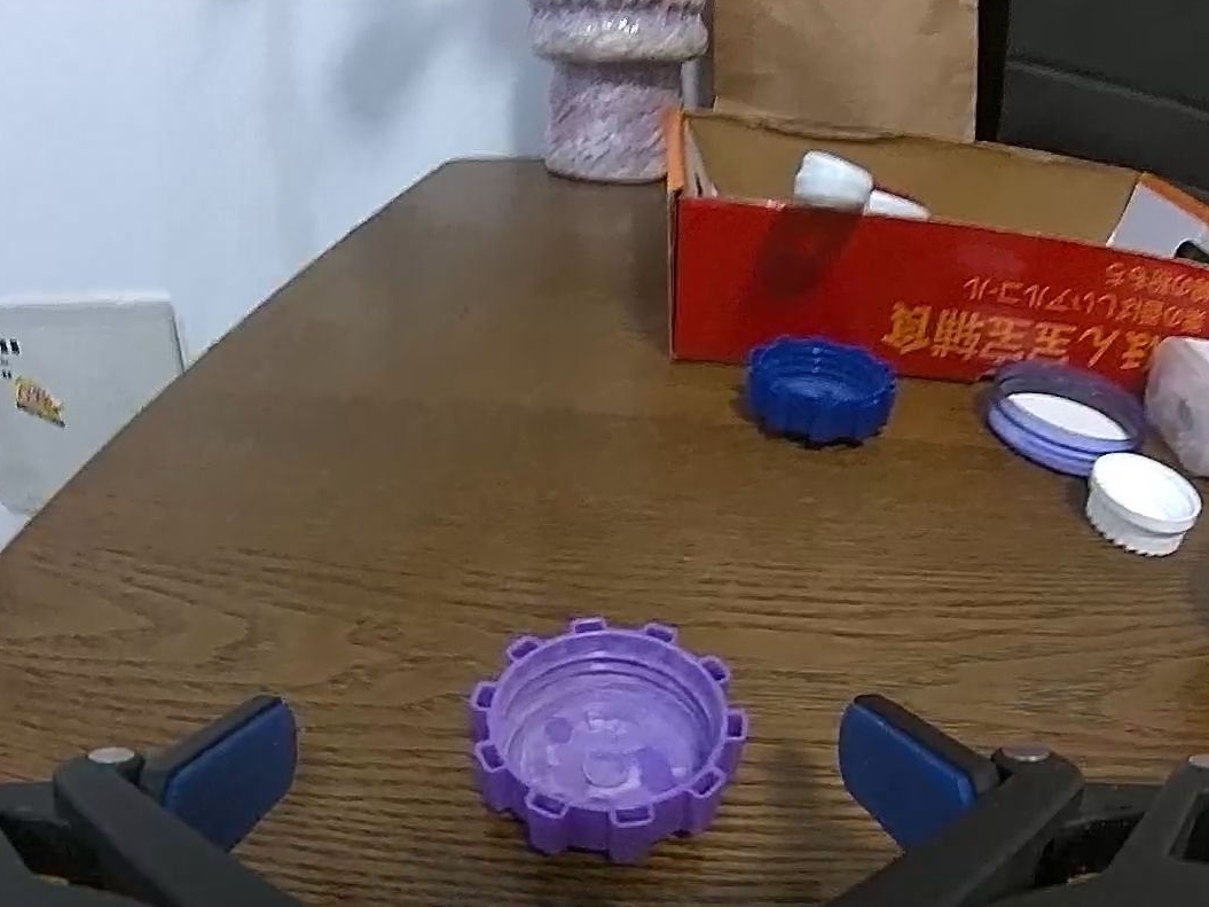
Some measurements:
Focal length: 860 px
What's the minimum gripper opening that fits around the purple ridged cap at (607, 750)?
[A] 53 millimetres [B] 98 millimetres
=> A
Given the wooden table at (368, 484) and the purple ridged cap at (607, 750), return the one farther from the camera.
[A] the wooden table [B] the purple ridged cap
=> A
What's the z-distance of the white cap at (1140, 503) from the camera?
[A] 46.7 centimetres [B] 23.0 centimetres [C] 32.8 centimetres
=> B
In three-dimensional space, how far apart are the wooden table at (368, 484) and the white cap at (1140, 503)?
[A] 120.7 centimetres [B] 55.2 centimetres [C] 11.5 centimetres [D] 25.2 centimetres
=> D
